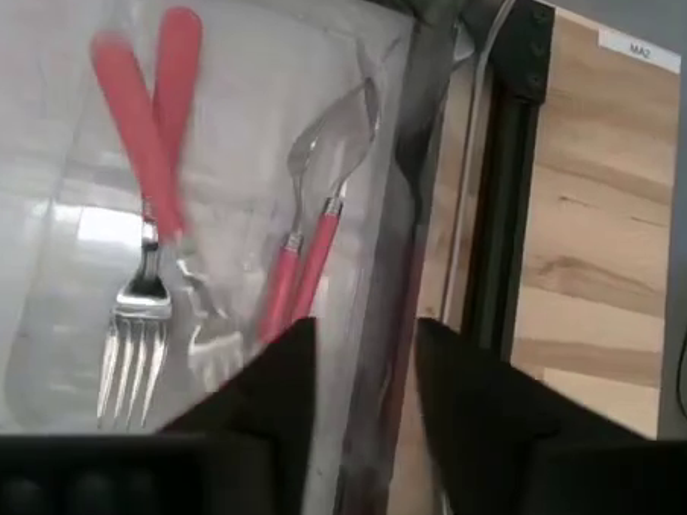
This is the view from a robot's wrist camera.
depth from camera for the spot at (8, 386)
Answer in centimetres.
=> Maybe 20.1 cm.
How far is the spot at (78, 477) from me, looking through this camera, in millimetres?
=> 34 mm, roughly.
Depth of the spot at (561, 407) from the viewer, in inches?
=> About 2.7 in.
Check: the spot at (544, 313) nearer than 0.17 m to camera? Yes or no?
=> no
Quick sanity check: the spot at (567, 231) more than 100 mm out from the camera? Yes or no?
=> yes
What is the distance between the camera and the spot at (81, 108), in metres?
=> That's 0.224 m.
